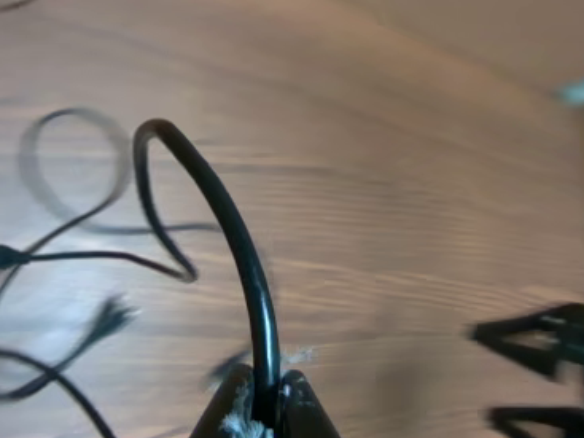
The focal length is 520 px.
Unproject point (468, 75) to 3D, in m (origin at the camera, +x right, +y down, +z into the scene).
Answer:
(0.290, -0.236, 0.854)

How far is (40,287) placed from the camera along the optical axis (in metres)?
0.428

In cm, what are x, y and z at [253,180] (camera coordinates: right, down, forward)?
(-4.3, -4.2, 57.2)

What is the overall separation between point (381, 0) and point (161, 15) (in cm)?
33.1

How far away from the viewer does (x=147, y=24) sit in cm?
53.7

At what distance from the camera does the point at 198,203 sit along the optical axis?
52.8cm

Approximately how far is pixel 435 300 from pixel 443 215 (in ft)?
0.406

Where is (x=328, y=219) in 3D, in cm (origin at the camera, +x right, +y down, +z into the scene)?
(4.3, 0.0, 62.1)

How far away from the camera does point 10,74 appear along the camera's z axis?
0.448m

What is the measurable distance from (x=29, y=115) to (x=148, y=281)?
183mm

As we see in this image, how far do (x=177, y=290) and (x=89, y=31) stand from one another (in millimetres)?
269

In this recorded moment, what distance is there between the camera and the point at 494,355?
29.11 inches

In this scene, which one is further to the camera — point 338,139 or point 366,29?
point 366,29

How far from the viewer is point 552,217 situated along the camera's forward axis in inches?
35.86

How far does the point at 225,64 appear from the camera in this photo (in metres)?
0.582

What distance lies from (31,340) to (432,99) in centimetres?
62.8

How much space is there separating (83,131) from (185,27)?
0.173 meters

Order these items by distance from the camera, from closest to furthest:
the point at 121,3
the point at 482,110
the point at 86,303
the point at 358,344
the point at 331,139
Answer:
1. the point at 86,303
2. the point at 121,3
3. the point at 358,344
4. the point at 331,139
5. the point at 482,110

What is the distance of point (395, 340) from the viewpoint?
641mm

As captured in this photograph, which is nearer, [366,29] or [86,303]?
[86,303]

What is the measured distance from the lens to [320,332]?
0.581 m

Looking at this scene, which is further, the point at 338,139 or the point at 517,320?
the point at 338,139

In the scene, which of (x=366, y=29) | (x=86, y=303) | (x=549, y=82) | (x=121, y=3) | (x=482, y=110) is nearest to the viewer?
(x=86, y=303)
